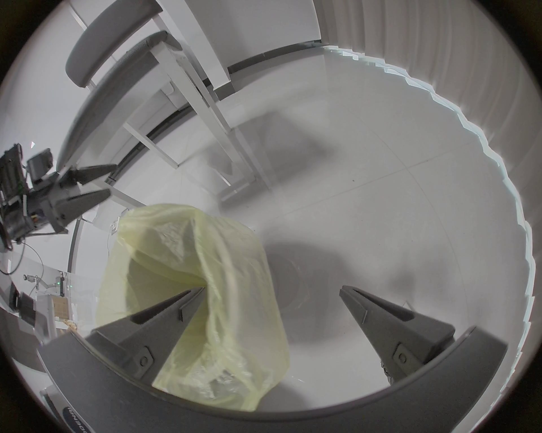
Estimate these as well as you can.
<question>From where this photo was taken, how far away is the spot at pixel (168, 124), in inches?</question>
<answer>41.9 inches</answer>
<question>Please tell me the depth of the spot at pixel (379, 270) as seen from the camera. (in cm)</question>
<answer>27.3 centimeters</answer>
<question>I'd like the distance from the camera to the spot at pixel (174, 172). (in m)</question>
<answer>0.660 meters</answer>
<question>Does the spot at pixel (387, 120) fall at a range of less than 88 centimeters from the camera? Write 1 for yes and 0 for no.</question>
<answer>1</answer>
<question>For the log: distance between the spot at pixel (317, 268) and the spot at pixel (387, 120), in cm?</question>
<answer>60.3 centimeters</answer>
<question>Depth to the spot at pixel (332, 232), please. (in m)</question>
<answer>0.338 meters</answer>
